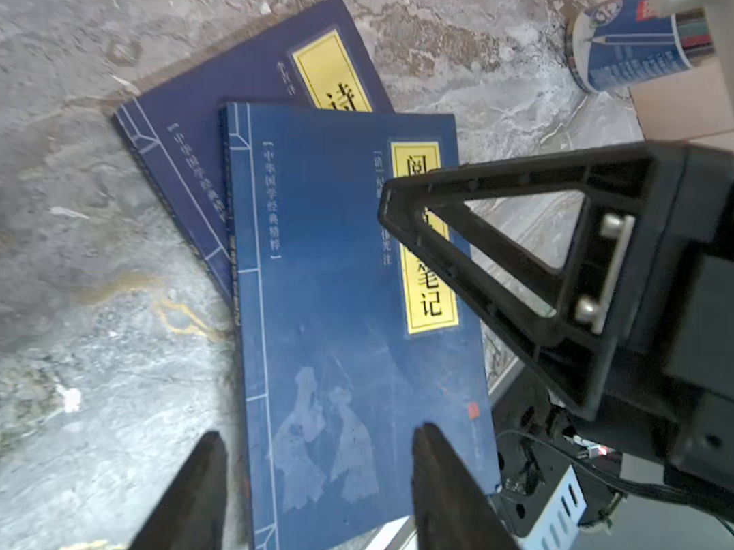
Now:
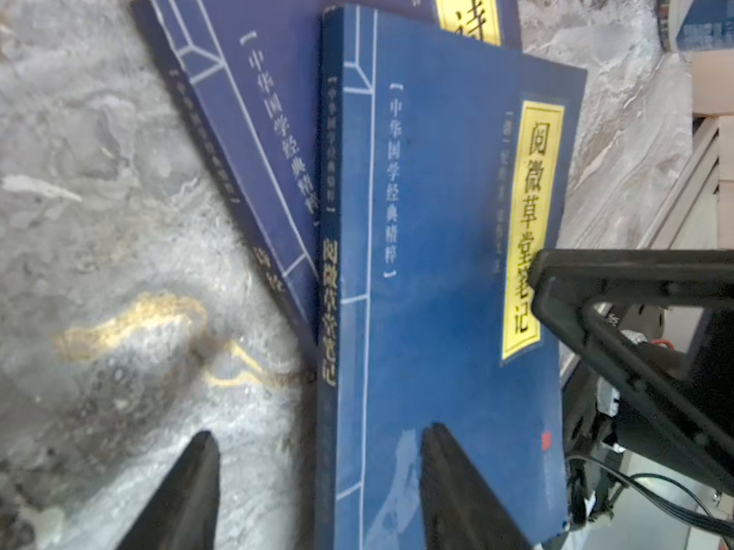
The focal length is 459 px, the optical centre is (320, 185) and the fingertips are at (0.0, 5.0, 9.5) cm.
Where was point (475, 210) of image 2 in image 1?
[358, 219]
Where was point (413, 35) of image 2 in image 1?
[281, 113]
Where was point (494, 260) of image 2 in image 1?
[383, 255]
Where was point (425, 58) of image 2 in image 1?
[292, 125]
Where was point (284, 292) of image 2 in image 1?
[210, 271]
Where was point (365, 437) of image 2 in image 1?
[266, 360]
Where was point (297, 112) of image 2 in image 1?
[210, 164]
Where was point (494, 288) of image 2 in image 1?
[388, 275]
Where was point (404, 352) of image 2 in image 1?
[298, 312]
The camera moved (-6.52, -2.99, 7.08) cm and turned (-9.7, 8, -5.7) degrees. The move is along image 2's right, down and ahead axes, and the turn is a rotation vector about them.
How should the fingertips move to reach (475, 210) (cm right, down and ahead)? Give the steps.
Match in image 1: (358, 219)
Lens distortion: small
Without the rotation = (358, 219) rotated by (9.7, -8, 5.7) degrees = (294, 142)
Shift in x = 294 - 475 = -181 px
Pixels from centre = 294 - 320 = -26 px
Depth = (focal length * move right - pixels from centre * move ahead) / shift = (459 * (-6.52) - (-26) * 7.08) / (-181) = (-2992.68 - (-184.08)) / (-181) = -2808.6 / (-181) = 15.5 cm
Right of the camera = (x - centre x) * depth / focal length = (475 - 320) * 15.5 / 459 = 5.2 cm
Down from the camera = (y - centre y) * depth / focal length = (210 - 185) * 15.5 / 459 = 0.8 cm
From the fingertips = (right, down, depth) - fingertips = (5.2, 0.8, 15.5) - (0.0, 5.0, 9.5) = (5.2, -4.2, 6.0) cm
Would closing now pinch that exact spot? no
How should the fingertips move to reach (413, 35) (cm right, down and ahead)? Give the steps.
Match in image 1: (281, 113)
Lens distortion: small
Without the rotation = (281, 113) rotated by (9.7, -8, 5.7) degrees = (224, 21)
Shift in x = 224 - 413 = -189 px
Pixels from centre = 224 - 320 = -96 px
Depth = (focal length * move right - pixels from centre * move ahead) / shift = (459 * (-6.52) - (-96) * 7.08) / (-189) = (-2992.68 - (-679.68)) / (-189) = -2313 / (-189) = 12.2 cm
Right of the camera: about 2.5 cm
Down from the camera: about -3.7 cm
From the fingertips = (right, down, depth) - fingertips = (2.5, -3.7, 12.2) - (0.0, 5.0, 9.5) = (2.5, -8.7, 2.7) cm
Would closing now pinch that exact spot? no
